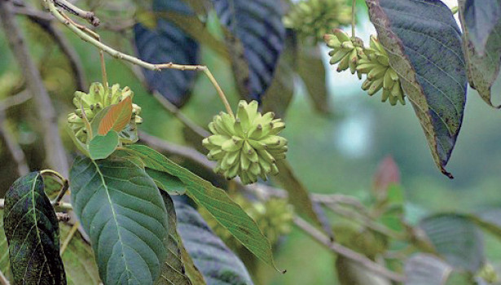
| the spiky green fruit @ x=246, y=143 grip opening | 0.040 metres |
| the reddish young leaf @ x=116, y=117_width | 0.010 metres |
